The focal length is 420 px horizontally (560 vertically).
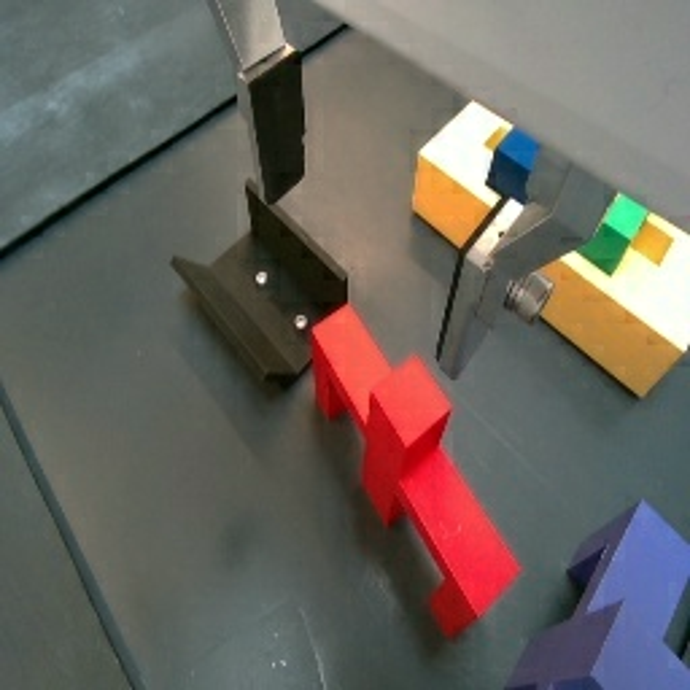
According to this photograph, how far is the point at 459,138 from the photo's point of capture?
0.381 m

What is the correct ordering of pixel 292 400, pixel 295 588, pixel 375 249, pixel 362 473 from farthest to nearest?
pixel 375 249, pixel 292 400, pixel 362 473, pixel 295 588

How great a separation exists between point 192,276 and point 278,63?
0.726 ft

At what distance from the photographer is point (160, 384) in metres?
0.335

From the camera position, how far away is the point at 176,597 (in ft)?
0.880

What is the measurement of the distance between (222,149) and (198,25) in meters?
0.115

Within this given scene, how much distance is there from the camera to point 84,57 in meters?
0.425

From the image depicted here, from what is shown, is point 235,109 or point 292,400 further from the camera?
point 235,109

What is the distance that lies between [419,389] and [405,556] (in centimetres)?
10.8

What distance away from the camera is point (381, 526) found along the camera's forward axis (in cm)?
28.8

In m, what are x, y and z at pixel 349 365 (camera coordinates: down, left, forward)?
(0.010, -0.007, 0.264)

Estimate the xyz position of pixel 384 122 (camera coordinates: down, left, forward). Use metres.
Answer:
(-0.191, -0.054, 0.481)

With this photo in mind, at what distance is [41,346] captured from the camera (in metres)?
0.349

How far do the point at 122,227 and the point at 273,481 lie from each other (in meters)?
0.252

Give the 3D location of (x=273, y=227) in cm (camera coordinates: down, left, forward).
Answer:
(-7.6, 5.5, 36.4)

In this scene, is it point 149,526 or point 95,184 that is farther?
point 95,184

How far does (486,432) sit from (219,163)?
33.6cm

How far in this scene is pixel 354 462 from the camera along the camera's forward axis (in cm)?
30.8

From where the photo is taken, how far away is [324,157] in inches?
17.87

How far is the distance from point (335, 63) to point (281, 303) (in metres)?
0.300

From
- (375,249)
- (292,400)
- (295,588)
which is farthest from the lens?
(375,249)

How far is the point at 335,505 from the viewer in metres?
0.294

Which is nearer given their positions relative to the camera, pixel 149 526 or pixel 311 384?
pixel 149 526
